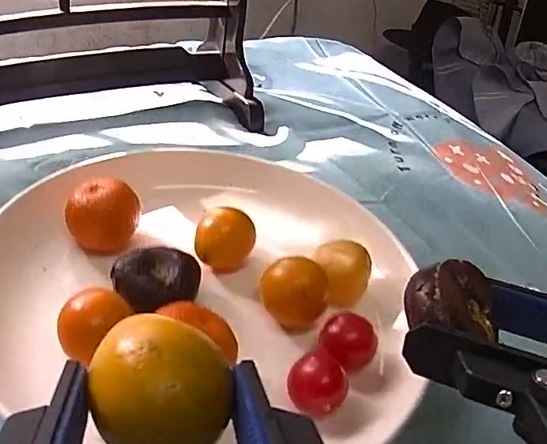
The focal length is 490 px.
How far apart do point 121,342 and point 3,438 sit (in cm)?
3.7

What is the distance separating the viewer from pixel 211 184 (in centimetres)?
35.2

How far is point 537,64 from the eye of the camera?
3.808 ft

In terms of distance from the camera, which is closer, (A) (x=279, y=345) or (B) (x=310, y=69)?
(A) (x=279, y=345)

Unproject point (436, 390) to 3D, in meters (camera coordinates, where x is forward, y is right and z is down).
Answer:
(0.254, 0.097, 0.092)

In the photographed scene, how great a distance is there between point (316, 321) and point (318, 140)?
0.236 m

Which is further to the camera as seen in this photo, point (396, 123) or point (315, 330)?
point (396, 123)

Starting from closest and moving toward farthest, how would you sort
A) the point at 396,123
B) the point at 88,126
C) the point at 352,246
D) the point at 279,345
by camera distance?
the point at 279,345 → the point at 352,246 → the point at 88,126 → the point at 396,123

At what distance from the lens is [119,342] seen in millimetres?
108

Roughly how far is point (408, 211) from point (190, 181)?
0.575ft

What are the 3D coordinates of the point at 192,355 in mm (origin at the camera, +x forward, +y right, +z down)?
(111, -19, 31)

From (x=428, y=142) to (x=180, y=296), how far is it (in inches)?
13.97

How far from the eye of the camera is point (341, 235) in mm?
330

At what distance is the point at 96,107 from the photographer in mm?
456

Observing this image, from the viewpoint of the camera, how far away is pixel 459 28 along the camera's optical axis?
1.110m

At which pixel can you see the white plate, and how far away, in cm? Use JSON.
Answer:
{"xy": [14, 317], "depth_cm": 22.3}

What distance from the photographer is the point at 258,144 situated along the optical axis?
1.485 ft

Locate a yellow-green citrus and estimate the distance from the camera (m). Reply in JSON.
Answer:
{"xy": [157, 388], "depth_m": 0.102}

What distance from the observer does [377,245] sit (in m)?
0.310
